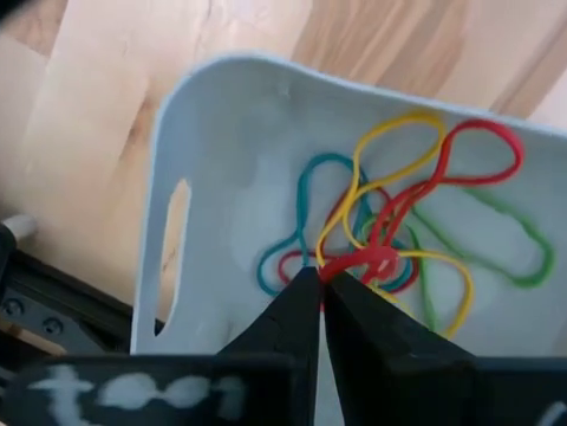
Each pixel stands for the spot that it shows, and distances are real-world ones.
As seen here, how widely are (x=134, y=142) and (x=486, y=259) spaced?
17.5 cm

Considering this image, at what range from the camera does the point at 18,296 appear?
179 mm

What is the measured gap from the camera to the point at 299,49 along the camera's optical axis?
0.160 meters

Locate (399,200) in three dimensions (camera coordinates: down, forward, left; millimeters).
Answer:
(-6, 173, -53)

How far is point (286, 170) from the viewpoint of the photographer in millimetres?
175

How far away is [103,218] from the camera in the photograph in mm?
191

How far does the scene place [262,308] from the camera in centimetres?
19.7

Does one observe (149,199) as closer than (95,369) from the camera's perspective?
No

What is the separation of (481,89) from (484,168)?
3.5 centimetres

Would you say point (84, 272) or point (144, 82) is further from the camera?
point (84, 272)

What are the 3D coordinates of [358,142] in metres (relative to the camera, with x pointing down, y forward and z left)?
(-0.031, 0.167, -0.033)

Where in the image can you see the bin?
(206, 131)

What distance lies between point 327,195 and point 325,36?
0.222 ft

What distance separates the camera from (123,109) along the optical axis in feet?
0.567

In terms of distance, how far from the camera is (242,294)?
19.4 centimetres

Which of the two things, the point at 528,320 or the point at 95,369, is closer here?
the point at 95,369

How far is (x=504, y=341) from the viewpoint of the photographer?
19.3cm

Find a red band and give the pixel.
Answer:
[429,191]

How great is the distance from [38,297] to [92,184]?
2.33 inches
